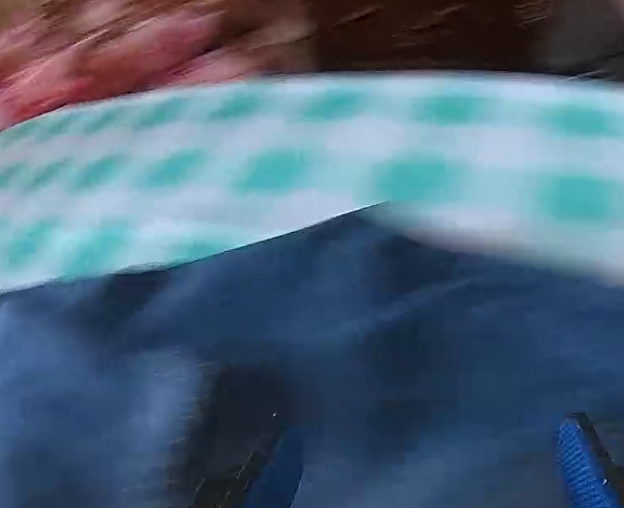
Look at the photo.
please estimate depth for the pants near <432, 378>
20.7 cm
In the actual world, point <110, 413> is how far from the pants near <432, 378>?
16.1 cm
Need the camera-distance difference: point <146, 306> minus point <615, 379>.
11.7 cm
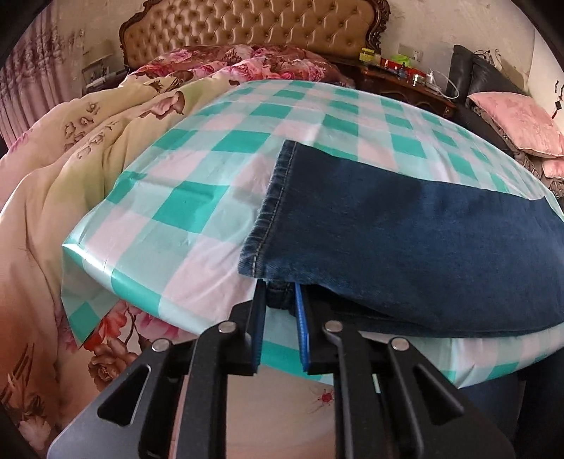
please estimate depth for the teal-and-white checked sheet near <183, 197>
18.5 cm
In the actual world, the teal-and-white checked sheet near <183, 197> is how far from the leg hem near <268, 208>?
9.1 cm
Need the camera-distance difference: point <252, 98> minus point <238, 331>.
28.0 cm
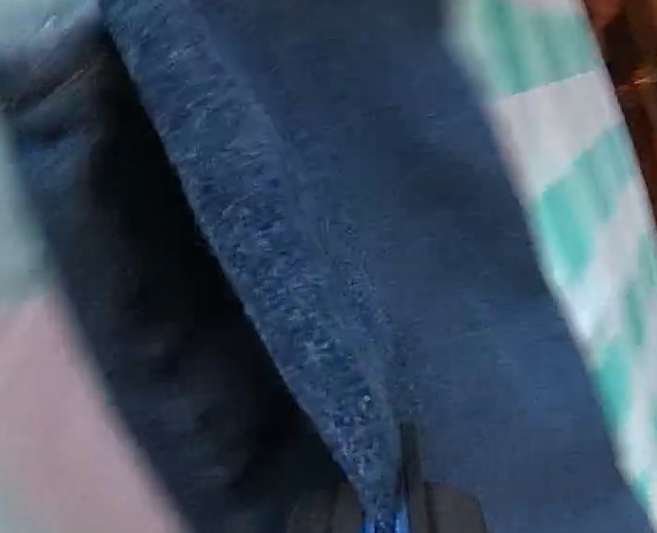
please estimate depth for point <25, 516>
8.0 cm
In the actual world, point <626, 174> is how far from point <25, 516>?
56.4 cm
